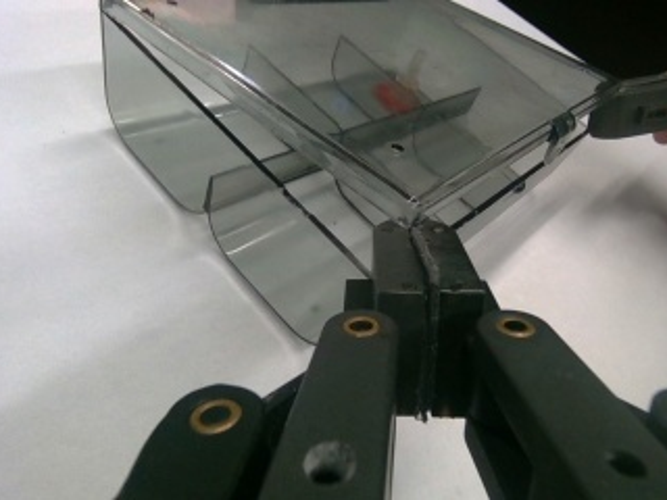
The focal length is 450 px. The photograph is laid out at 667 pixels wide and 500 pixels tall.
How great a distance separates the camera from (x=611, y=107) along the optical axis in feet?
0.665

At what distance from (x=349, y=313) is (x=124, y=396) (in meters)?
0.070

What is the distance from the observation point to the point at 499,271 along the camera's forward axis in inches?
7.65

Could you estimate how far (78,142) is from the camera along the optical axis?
161mm

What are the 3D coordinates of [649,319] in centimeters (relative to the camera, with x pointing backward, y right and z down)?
(-20.9, 15.4, 3.4)

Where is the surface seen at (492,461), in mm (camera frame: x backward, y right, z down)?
(-69, 25, 33)

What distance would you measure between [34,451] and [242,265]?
0.070 metres

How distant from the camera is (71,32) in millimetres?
199

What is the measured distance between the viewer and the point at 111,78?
15.3cm

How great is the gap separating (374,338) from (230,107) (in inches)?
6.11

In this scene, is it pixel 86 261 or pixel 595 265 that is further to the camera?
pixel 595 265

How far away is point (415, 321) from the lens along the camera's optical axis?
0.079m

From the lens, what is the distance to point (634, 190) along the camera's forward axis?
294 mm

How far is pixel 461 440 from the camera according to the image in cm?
13.6

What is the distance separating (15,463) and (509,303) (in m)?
0.165

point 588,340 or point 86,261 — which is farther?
point 588,340

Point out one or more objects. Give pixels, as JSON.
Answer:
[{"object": "box lid", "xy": [359, 94]}]

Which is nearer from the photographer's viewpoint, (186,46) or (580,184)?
(186,46)
